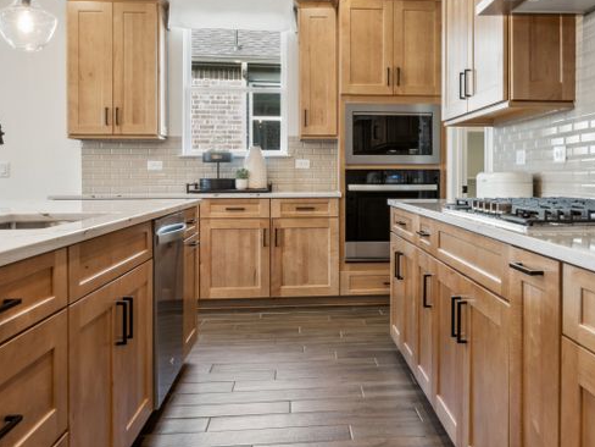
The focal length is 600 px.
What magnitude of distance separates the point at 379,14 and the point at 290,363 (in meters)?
2.95

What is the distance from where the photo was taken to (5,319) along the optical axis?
50.1 inches

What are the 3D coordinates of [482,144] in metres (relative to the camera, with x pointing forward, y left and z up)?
(4.89, -1.56, 0.66)

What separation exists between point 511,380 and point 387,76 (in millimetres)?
3714

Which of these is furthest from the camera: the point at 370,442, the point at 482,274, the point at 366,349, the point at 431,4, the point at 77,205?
the point at 431,4

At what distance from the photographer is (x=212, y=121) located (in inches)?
216

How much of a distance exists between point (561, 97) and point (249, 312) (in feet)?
9.91

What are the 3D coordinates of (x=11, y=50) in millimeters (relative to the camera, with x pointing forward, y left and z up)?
(5429, 2402, 1474)

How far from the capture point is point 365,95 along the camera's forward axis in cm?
487

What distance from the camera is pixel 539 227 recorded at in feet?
4.87

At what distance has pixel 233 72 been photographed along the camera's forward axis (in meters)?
5.52

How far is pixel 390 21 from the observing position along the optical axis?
15.8 ft

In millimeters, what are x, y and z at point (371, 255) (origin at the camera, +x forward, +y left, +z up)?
(4870, -613, -261)

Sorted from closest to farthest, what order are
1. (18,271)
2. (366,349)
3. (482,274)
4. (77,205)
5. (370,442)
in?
(18,271) < (482,274) < (370,442) < (77,205) < (366,349)

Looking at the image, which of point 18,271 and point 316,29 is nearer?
point 18,271

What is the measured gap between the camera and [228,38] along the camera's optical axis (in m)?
5.51

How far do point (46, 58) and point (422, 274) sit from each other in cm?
416

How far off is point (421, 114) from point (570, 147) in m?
2.46

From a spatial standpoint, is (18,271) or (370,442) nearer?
(18,271)

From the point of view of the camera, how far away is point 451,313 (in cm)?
212

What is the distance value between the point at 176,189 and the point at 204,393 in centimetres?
277

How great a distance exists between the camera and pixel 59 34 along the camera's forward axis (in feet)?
17.6

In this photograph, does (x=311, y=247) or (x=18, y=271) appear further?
(x=311, y=247)
